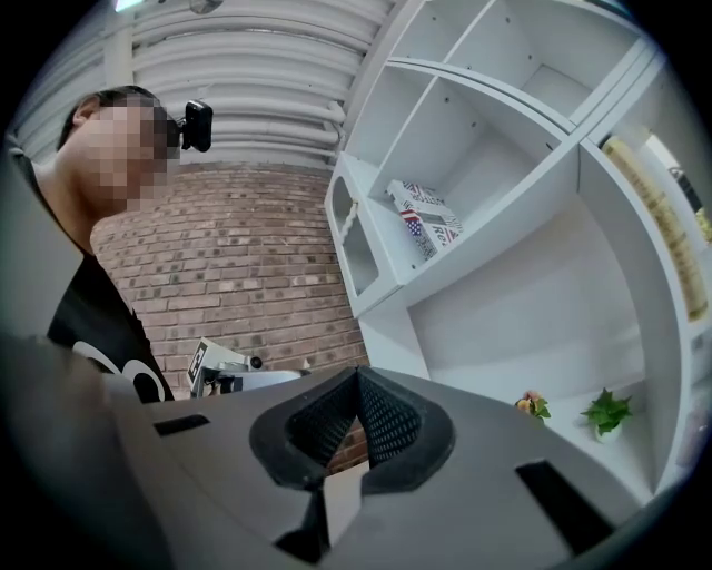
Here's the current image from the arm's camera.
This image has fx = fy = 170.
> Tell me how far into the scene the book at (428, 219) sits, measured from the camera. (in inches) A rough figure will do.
Roughly 14 inches.
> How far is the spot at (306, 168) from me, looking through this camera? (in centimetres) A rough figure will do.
Roughly 111 centimetres.
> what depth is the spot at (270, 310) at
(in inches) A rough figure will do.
Roughly 25 inches.
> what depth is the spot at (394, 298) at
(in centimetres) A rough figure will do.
Roughly 49 centimetres.
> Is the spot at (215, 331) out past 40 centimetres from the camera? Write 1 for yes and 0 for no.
1
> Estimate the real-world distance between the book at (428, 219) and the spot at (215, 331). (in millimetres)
Roughly 782 millimetres.
